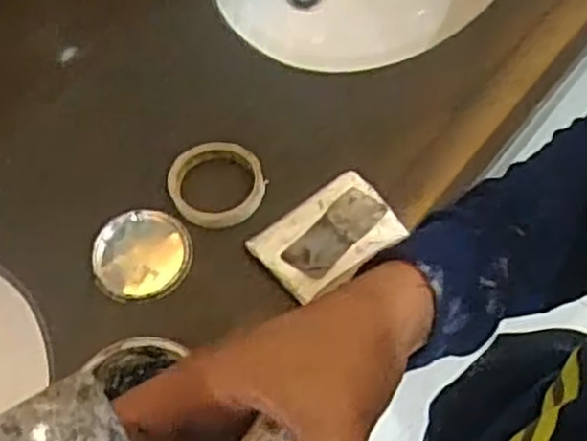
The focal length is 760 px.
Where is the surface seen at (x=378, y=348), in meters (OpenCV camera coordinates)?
(0.036, 0.054, 0.315)

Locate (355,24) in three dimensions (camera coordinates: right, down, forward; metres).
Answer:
(0.088, -0.274, 1.064)

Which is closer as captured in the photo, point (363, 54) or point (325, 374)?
point (325, 374)

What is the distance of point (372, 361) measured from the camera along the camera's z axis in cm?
30.9

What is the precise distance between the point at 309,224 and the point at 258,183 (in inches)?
2.77

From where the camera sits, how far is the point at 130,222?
75.0 cm

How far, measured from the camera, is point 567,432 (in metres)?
0.35

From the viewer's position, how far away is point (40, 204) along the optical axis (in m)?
0.88

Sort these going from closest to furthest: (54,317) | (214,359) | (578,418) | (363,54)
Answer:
(214,359) → (578,418) → (54,317) → (363,54)

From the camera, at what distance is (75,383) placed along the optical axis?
221mm

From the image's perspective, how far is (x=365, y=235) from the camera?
0.71 meters

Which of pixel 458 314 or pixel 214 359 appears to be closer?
pixel 214 359

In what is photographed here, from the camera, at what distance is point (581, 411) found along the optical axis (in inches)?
13.82

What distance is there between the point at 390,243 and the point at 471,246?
34.7cm

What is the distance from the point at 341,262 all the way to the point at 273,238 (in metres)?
0.07

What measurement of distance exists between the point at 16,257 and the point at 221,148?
0.30 m

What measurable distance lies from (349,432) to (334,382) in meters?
0.02

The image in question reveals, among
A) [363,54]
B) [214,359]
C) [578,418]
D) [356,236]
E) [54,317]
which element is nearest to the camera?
[214,359]

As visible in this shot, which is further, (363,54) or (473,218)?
(363,54)

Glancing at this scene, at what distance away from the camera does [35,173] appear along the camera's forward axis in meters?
0.87

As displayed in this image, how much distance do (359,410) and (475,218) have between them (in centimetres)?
13.8

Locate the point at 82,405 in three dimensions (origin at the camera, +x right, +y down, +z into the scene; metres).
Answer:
(-0.061, 0.053, 0.220)

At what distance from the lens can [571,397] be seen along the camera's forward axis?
0.36 m
